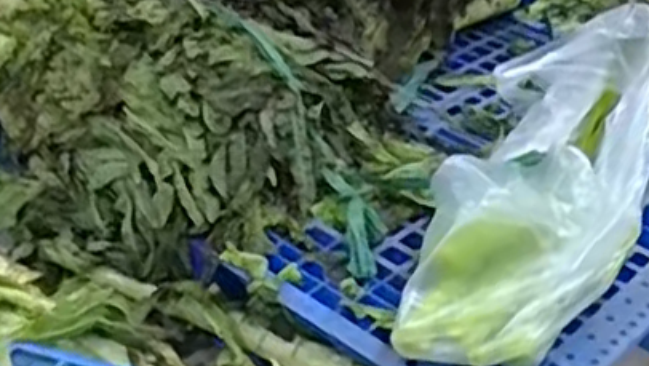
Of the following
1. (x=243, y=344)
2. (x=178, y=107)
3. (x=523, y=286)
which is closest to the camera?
(x=523, y=286)

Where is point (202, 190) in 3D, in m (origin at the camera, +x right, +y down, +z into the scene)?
(-0.153, 0.010, 1.153)

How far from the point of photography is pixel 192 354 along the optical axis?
122.0 centimetres

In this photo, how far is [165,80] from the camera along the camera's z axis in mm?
1256

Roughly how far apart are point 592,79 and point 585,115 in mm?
61

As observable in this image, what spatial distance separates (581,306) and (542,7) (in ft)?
3.913

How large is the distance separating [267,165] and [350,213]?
126mm

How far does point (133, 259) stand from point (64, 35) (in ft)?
1.345

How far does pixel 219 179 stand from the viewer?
3.820 ft

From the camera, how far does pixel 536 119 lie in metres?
1.201

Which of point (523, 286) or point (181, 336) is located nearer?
point (523, 286)

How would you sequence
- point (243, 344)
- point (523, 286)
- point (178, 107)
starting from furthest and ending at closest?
point (178, 107) → point (243, 344) → point (523, 286)

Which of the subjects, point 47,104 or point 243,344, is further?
point 47,104

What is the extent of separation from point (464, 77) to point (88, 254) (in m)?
0.767

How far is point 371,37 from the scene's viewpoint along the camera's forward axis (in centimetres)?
150.8

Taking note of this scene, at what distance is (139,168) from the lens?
118.3 cm

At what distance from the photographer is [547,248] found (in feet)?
3.104

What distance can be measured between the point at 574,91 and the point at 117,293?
635 mm

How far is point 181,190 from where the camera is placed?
1151mm

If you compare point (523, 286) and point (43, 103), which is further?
point (43, 103)

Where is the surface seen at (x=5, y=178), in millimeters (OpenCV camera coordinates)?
(-479, -7, 1380)

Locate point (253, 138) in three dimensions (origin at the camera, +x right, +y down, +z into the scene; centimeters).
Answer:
(-9.2, -5.8, 119.5)

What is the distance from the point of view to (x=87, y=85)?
1.293 m
